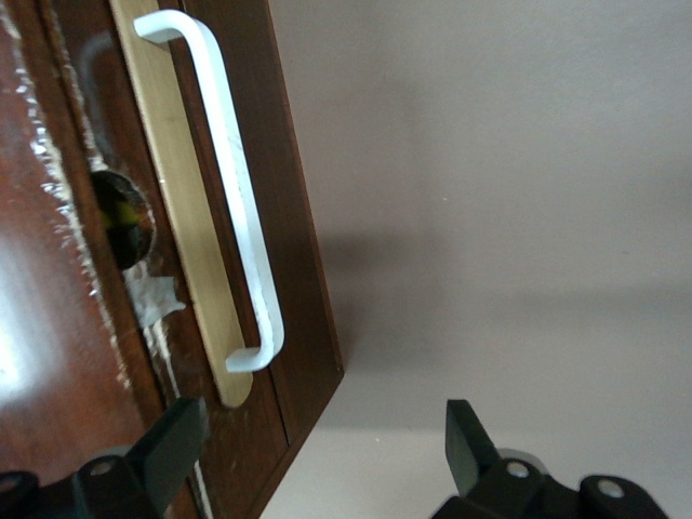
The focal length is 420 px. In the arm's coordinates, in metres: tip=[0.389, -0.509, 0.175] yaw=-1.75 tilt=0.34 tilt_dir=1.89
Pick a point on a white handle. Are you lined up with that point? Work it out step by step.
White handle: at (169, 24)
Spot straight below the gripper: (404, 286)
Error right in the image ≈ -0.072 m
Error up in the image ≈ 0.155 m
Image right, in the arm's axes = (cos(yaw), sin(yaw)) = (cos(-1.75), sin(-1.75)) = (-0.178, -0.984)
Image up, in the arm's axes = (-sin(yaw), cos(yaw)) = (0.984, -0.178)
Move = error right × image right + error up × image up = -0.072 × (-0.178, -0.984) + 0.155 × (0.984, -0.178) = (0.165, 0.043) m
Target = tip + move = (0.389, -0.509) + (0.165, 0.043) = (0.554, -0.466) m
Distance to move = √(0.165² + 0.043²) = 0.171 m
Lined up (within 0.02 m)? 0.171 ≥ 0.02, so no
